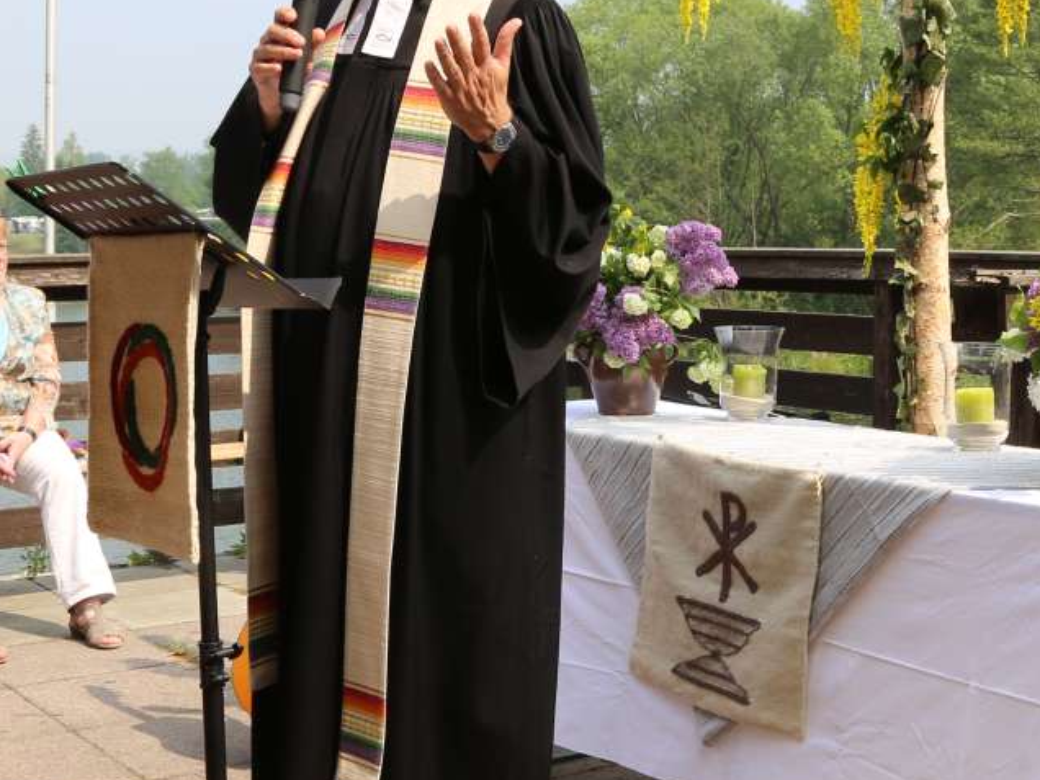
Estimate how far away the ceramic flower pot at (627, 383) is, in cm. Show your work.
Endpoints: (585, 368), (668, 368)
True span ≈ 20.3 cm
Apparent span = 668 − 585 = 83 px
Focal length ≈ 1860 px
Distance = focal length × true span ÷ apparent span = 1860 × 20.3 ÷ 83 = 454.9 cm
